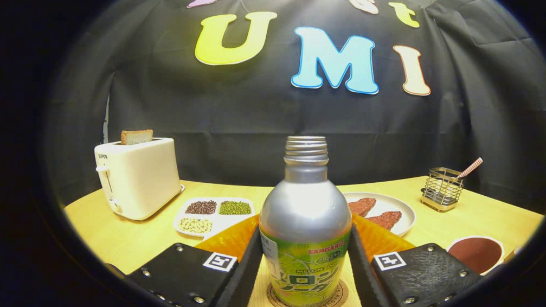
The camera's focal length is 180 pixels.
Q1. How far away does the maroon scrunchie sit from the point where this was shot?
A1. I can't tell, because I don't see any maroon scrunchie.

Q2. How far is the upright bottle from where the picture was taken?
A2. The depth is 9 centimetres.

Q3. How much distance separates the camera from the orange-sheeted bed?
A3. There isn't an orange-sheeted bed in this view.

